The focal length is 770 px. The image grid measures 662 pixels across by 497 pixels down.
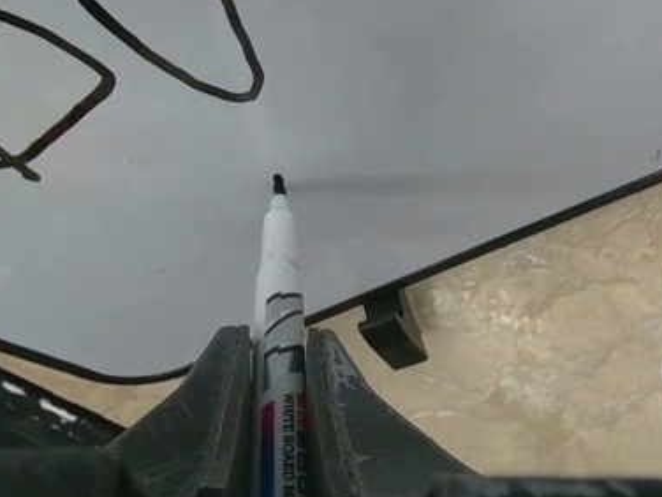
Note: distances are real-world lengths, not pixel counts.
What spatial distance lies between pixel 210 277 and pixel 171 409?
139 millimetres

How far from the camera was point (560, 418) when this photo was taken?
272mm

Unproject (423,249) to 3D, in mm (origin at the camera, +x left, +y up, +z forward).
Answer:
(-28, 0, 240)

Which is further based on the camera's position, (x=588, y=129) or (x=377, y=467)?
(x=588, y=129)

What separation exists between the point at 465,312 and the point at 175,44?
16.0 centimetres

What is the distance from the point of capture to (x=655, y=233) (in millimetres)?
249

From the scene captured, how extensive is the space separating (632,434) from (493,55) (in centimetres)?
16.1

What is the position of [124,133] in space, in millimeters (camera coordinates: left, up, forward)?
(46, 25, 165)

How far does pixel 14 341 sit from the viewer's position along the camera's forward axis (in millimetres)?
243

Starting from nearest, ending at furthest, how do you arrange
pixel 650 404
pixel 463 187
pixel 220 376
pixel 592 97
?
1. pixel 220 376
2. pixel 592 97
3. pixel 463 187
4. pixel 650 404

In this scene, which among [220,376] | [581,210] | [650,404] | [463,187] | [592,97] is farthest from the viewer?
[650,404]

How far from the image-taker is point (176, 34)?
0.143 m

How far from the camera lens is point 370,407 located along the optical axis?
10.2 centimetres

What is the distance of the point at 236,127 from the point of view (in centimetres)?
17.1

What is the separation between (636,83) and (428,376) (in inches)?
5.25

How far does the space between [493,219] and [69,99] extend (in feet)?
0.428

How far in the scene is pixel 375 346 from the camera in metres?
0.256

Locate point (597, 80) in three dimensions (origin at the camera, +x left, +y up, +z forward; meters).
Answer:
(-0.063, 0.040, 0.181)

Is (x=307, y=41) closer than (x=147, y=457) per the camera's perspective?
No

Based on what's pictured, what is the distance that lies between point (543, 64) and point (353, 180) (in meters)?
0.055

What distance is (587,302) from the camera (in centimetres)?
26.0

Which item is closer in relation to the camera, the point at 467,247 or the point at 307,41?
the point at 307,41

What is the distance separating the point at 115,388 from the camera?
0.317m
